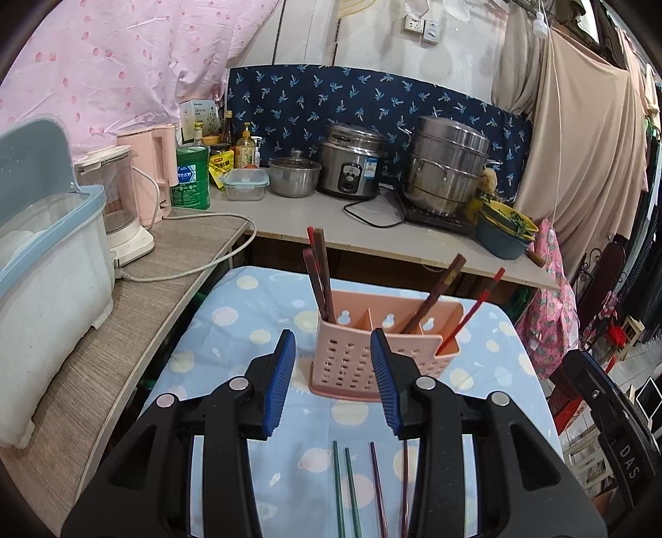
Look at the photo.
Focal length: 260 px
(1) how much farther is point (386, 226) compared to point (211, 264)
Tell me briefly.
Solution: Roughly 32.3 centimeters farther from the camera.
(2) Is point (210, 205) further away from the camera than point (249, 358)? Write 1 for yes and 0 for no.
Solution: 1
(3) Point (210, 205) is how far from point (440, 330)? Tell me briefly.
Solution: I get 70.6 centimeters.
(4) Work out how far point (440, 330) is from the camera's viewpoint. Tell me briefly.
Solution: Depth: 32.9 centimeters.
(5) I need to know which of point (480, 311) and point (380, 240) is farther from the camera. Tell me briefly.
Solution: Point (380, 240) is farther.
